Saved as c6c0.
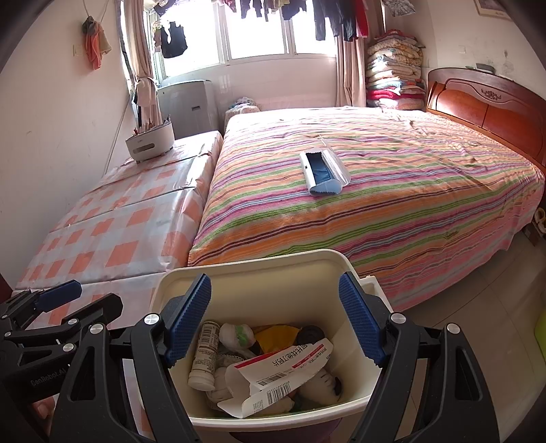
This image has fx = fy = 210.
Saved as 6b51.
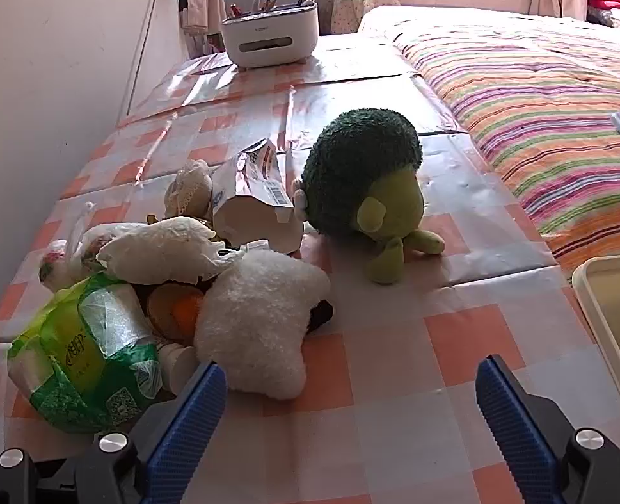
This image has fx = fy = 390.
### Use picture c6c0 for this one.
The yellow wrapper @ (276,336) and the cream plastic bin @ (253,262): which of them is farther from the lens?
yellow wrapper

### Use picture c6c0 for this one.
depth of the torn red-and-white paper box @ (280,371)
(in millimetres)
193

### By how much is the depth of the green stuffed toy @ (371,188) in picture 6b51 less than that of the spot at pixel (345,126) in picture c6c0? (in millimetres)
459

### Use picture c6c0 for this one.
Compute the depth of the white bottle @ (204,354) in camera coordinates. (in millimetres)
218

